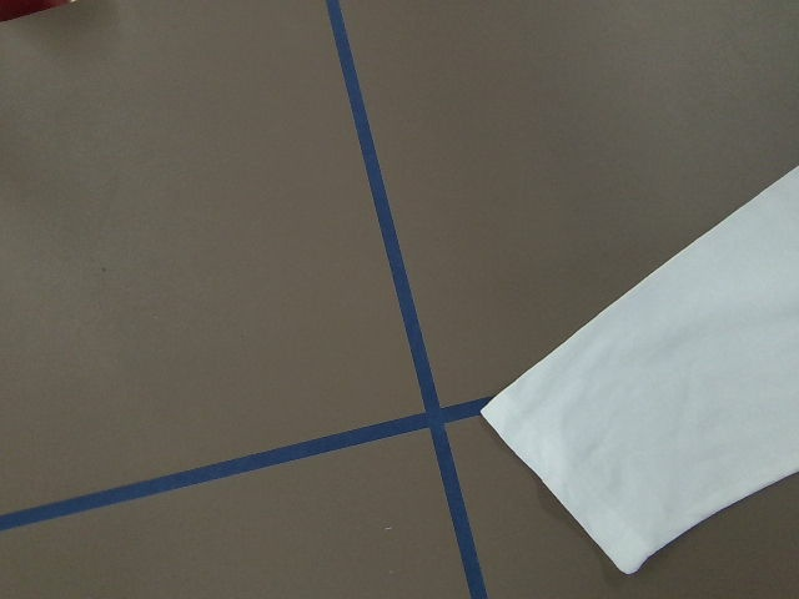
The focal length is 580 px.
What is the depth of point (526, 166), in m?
0.412
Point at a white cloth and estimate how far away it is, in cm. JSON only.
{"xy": [658, 417], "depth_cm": 36.6}
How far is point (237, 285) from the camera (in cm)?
41.0
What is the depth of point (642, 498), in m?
0.356
